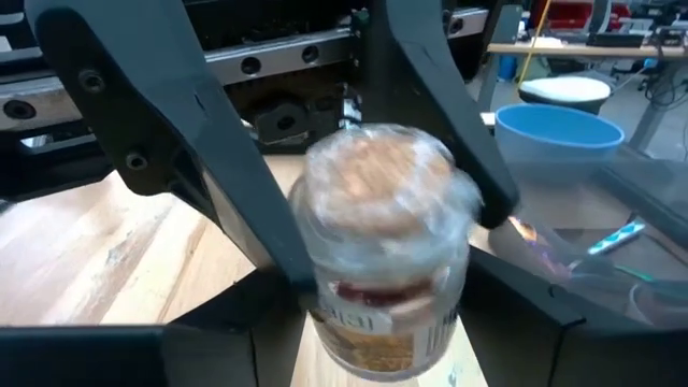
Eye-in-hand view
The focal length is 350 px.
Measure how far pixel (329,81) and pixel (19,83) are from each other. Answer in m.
0.083m
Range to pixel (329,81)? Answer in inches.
4.8in
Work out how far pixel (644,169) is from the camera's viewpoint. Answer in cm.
34.2cm
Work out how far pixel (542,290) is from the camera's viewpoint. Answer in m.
0.070m
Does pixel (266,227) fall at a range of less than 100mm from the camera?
Yes
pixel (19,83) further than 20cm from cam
No
